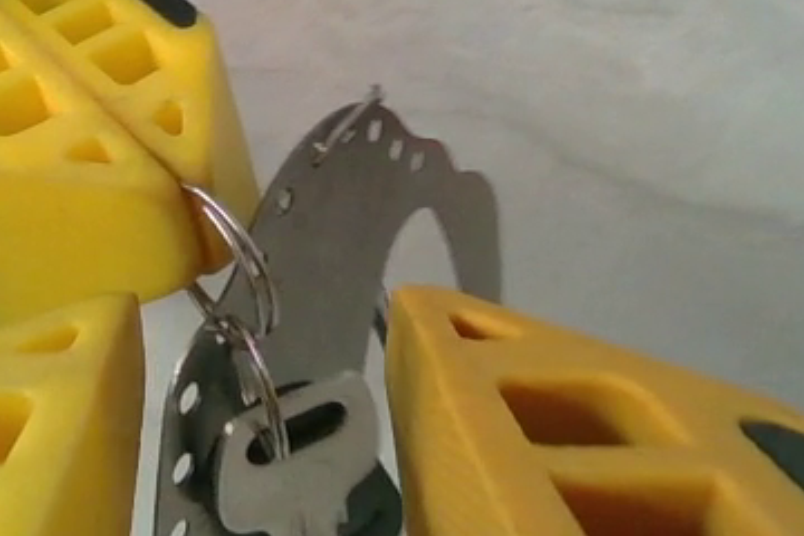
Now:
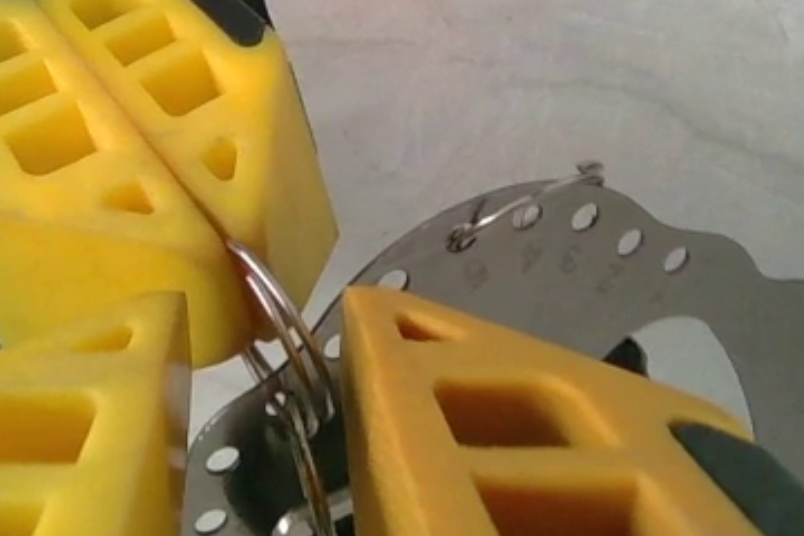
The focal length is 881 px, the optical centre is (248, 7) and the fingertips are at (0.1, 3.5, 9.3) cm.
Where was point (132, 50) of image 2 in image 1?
[78, 32]
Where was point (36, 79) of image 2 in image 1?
out of view
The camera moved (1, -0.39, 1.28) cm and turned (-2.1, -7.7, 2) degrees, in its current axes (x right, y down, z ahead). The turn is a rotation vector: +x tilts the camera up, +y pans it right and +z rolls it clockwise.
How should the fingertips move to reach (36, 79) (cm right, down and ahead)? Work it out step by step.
Match in image 1: out of view, so can't triangulate
Estimated depth ≈ 12.3 cm
Right of the camera = (x - centre x) * depth / focal length = (36 - 248) * 12.3 / 881 = -3.0 cm
Down from the camera = (y - centre y) * depth / focal length = (79 - 7) * 12.3 / 881 = 1.0 cm
Offset = (right, down, depth) - fingertips = (-3.0, 1.0, 12.3) - (0.1, 3.5, 9.3) = (-3.1, -2.5, 3.0) cm
If I closed now, would that point be between the fingertips? no
